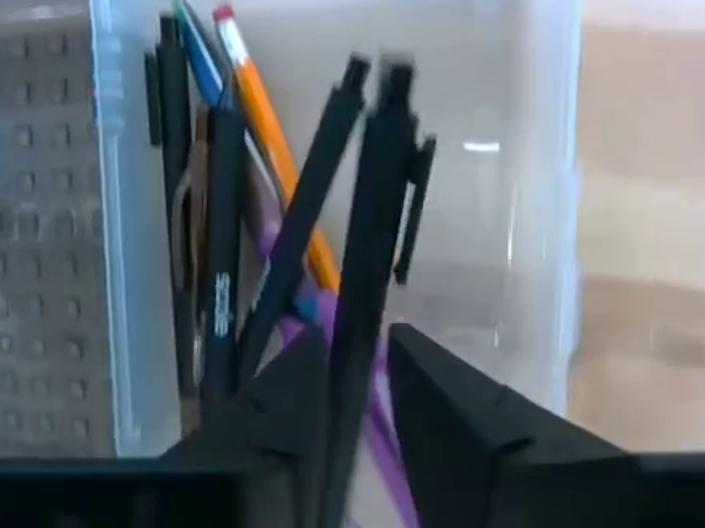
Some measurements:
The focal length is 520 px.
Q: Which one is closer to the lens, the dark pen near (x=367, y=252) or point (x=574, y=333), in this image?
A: dark pen near (x=367, y=252)
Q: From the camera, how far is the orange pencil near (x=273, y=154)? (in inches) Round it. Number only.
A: 7
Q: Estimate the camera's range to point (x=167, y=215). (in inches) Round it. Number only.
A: 7
